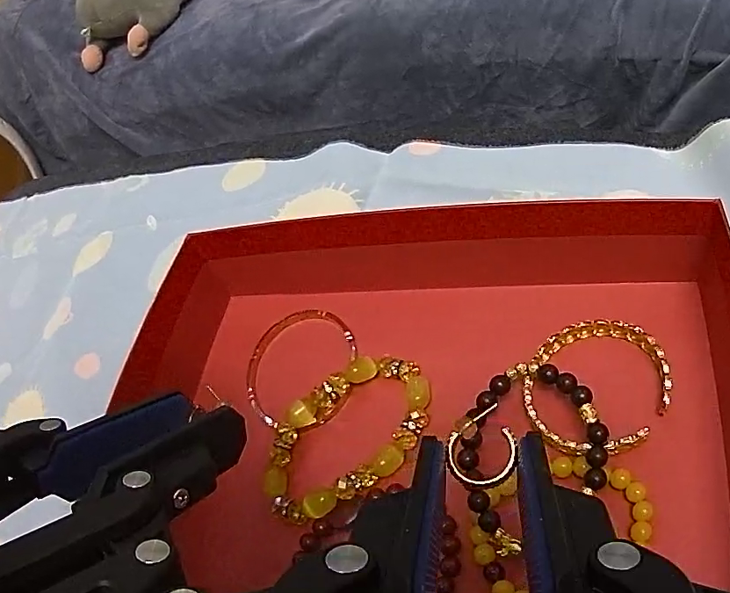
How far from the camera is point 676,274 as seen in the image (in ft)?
0.673

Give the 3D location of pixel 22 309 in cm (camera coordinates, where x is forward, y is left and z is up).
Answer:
(37.6, 27.9, -0.7)

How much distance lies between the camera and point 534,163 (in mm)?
285

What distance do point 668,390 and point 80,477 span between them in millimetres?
198

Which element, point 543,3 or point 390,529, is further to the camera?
point 543,3

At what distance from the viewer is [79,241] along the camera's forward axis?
402 mm

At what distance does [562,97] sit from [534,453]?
0.675 m

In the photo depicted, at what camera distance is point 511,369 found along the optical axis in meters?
0.203

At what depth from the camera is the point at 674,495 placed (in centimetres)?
15.8

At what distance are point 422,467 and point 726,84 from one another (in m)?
0.698

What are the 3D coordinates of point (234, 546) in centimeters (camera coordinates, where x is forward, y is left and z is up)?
(20.4, 5.8, -10.0)

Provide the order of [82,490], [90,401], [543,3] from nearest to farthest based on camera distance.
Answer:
[82,490], [90,401], [543,3]

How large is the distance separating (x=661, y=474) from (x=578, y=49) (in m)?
0.603

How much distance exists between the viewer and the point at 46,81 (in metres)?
0.948

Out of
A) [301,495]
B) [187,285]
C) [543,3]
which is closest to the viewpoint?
[301,495]

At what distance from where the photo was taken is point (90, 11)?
849 millimetres

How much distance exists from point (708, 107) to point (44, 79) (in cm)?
121.7

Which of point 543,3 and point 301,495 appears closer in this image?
point 301,495

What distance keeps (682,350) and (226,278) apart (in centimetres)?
22.0

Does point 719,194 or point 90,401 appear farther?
point 90,401

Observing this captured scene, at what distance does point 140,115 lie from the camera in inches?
35.73

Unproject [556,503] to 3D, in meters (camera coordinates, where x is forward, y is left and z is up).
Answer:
(0.085, -0.032, -0.036)

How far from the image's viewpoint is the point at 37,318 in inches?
14.13
